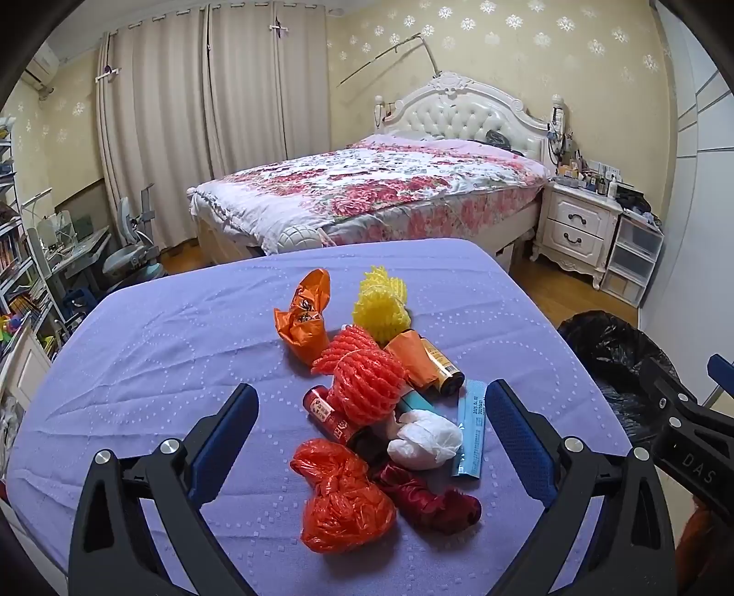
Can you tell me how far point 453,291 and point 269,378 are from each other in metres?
0.229

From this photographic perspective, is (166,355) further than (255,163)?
No

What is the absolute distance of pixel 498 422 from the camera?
3.90 inches

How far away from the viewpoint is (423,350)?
0.226 metres

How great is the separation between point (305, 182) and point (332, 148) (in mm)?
2467

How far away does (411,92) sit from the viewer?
2121 mm

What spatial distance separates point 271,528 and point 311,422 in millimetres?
90

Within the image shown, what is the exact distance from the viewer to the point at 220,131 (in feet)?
6.495

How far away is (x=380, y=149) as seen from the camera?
196.1cm

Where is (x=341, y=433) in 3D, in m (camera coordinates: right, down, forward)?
(-0.020, 0.084, 0.174)

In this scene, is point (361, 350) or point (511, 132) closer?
point (361, 350)

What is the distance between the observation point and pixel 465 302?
309 mm

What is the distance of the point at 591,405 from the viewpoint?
7.00 inches

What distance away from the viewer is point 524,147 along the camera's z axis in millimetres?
1607

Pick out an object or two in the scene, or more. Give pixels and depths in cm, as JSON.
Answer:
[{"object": "dark red wad", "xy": [427, 495], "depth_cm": 13.2}, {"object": "orange wrapper", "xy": [305, 321], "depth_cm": 24.2}, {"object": "red can", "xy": [328, 413], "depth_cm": 18.5}, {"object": "crumpled red-orange plastic bag", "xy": [342, 498], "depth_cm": 11.9}, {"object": "light blue flat packet", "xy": [470, 431], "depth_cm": 17.7}, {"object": "table", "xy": [161, 349], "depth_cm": 27.2}]

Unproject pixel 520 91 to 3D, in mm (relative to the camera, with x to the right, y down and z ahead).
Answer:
(1134, -1644, 1418)

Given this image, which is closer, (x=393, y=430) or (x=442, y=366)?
(x=393, y=430)

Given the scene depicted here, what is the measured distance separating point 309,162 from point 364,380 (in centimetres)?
171.3
